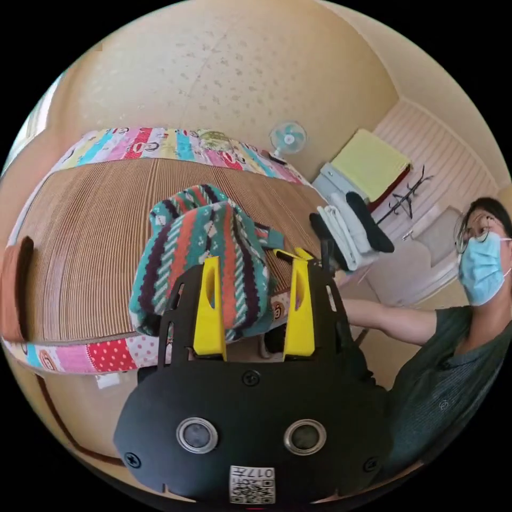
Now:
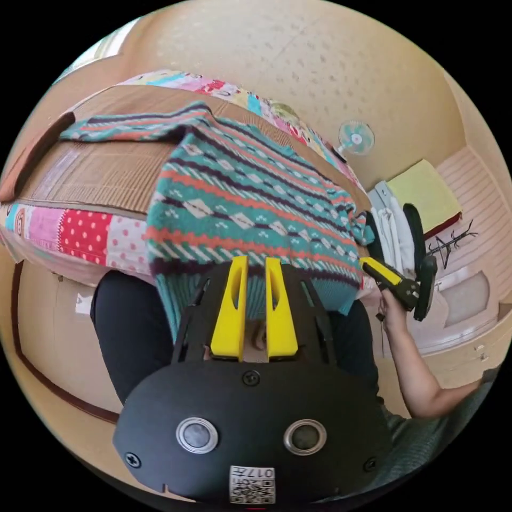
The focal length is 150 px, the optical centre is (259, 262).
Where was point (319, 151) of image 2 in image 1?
[257, 168]
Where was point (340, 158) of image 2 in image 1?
[278, 162]
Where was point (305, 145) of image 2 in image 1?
[242, 171]
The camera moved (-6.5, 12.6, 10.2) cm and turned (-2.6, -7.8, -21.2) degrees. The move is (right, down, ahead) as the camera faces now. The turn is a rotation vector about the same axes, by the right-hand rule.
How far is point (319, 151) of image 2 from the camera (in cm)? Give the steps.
Same point in image 1: (257, 168)
Lens distortion: too large to triangulate
Depth by eye ≈ 94.8 cm
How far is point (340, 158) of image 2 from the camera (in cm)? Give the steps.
Same point in image 1: (278, 162)
Lens distortion: too large to triangulate
Depth by eye ≈ 130.9 cm
